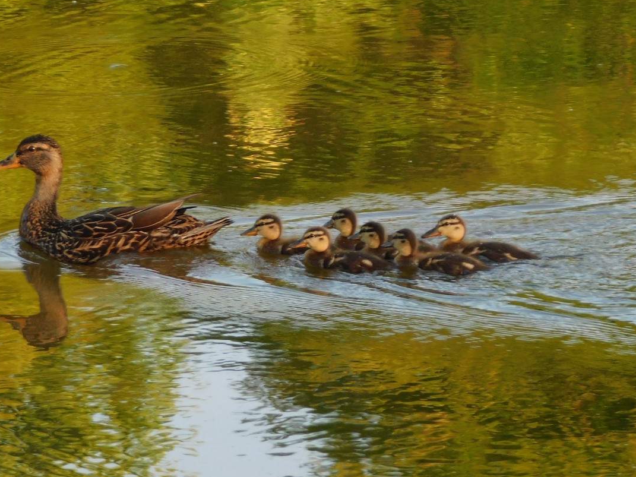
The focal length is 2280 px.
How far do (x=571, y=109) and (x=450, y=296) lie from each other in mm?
7460

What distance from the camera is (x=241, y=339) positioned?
10.0 meters

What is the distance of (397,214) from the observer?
13.9m

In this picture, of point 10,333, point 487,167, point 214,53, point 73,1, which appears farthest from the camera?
point 73,1

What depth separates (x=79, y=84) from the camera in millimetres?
20495

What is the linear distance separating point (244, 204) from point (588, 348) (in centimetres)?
500

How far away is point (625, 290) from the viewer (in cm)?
1099

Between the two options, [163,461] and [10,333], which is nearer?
[163,461]

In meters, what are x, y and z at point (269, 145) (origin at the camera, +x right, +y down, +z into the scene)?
(-0.36, -0.69, 16.99)

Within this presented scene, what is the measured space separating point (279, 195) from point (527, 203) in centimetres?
167

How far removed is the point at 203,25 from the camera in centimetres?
2425

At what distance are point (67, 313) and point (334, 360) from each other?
1912 mm

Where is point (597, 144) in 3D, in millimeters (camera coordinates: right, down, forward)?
(2031, -681, 16547)

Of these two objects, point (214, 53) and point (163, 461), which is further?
point (214, 53)

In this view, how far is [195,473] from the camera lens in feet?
25.1

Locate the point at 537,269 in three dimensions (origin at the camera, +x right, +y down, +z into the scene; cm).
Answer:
(113, 16, 1173)

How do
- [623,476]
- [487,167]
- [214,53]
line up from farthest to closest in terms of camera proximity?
[214,53], [487,167], [623,476]

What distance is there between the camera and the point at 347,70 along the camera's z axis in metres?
21.0

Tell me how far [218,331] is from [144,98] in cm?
958

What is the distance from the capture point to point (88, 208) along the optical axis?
14.5 m

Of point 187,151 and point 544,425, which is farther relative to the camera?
point 187,151

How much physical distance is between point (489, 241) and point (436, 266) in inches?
27.7

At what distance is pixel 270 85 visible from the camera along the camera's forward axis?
2002 cm
